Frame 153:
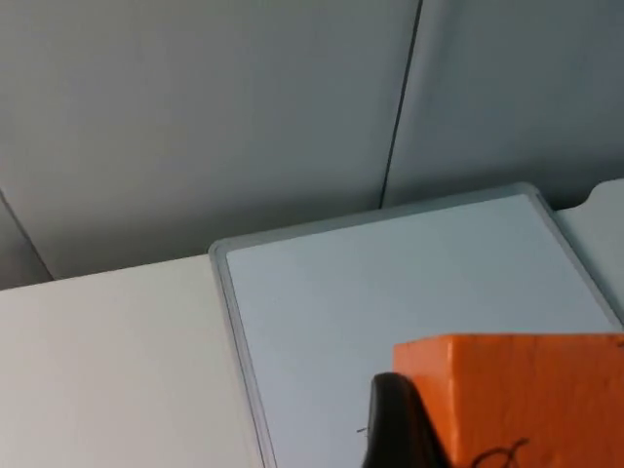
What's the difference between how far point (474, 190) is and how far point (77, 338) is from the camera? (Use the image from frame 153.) 155 mm.
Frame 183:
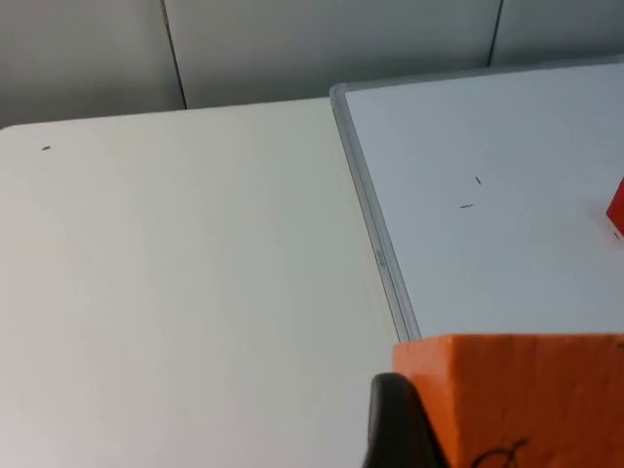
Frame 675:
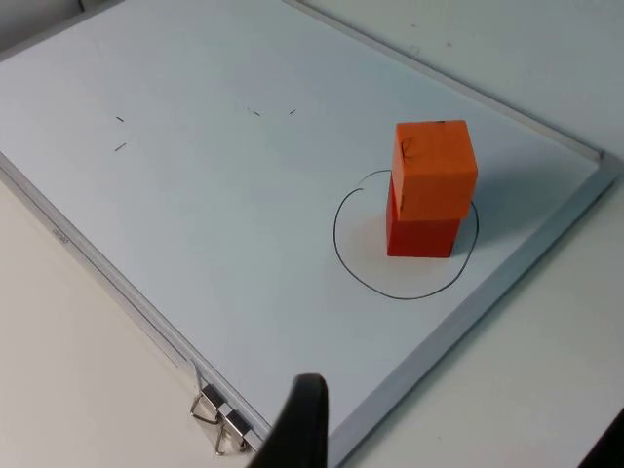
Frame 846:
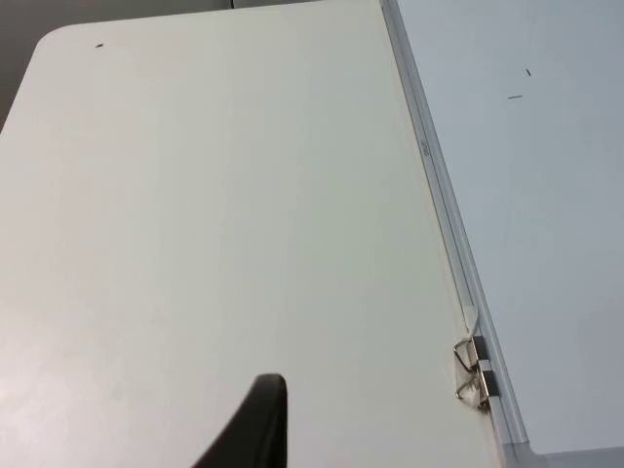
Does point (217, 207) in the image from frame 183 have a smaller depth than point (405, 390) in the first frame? No.
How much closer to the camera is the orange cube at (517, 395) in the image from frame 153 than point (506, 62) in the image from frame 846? 536 mm.
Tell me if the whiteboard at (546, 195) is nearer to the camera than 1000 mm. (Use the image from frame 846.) Yes.
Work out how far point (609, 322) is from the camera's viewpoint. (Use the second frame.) 499 mm.
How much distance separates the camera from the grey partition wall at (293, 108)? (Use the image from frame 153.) 585 mm.
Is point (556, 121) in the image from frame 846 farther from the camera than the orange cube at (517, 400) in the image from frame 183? Yes.
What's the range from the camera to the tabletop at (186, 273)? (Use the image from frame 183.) 564 mm.
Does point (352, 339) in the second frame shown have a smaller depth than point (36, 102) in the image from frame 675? Yes.
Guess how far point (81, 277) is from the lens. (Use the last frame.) 507 mm.
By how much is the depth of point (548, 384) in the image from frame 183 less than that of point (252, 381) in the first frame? 472 mm.
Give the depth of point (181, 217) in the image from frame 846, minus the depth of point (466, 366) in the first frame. 446 mm.
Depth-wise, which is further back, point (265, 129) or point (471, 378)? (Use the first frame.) Point (265, 129).
